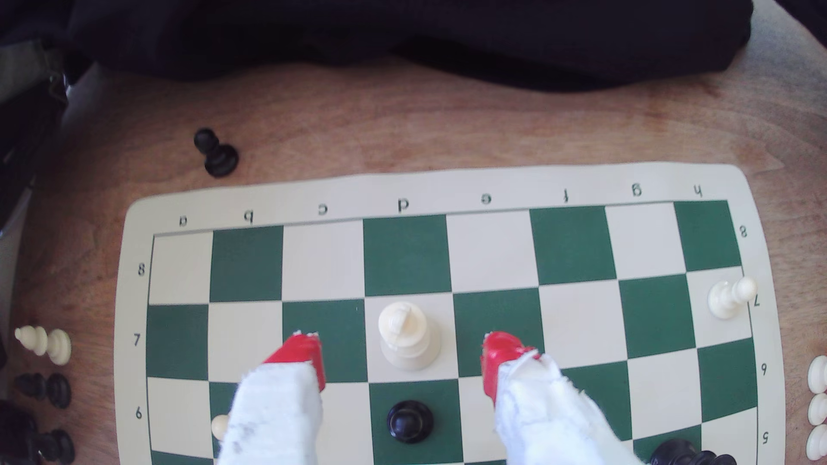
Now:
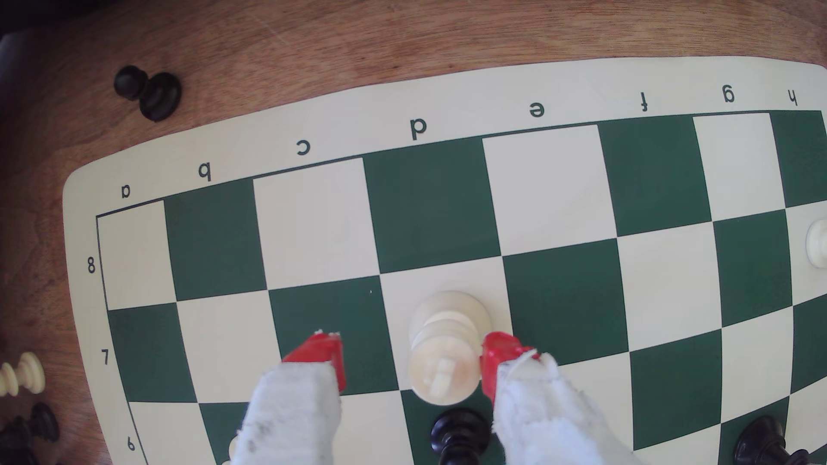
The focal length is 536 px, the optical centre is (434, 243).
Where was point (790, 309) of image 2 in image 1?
[694, 350]
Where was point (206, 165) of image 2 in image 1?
[250, 213]
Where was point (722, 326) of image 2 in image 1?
[628, 358]
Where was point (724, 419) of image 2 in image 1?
[635, 436]
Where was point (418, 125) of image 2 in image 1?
[403, 203]
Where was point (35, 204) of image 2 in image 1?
[97, 218]
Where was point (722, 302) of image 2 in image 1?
[628, 339]
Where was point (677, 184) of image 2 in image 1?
[588, 252]
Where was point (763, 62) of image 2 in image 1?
[671, 165]
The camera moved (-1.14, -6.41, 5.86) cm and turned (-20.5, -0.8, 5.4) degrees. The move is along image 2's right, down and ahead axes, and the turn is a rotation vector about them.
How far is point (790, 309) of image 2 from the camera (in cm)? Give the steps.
Match in image 1: (694, 350)
Lens distortion: too large to triangulate
Depth by eye ≈ 15.6 cm
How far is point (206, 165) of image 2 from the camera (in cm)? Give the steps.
Match in image 1: (250, 213)
Lens distortion: too large to triangulate
Depth by eye ≈ 16.6 cm
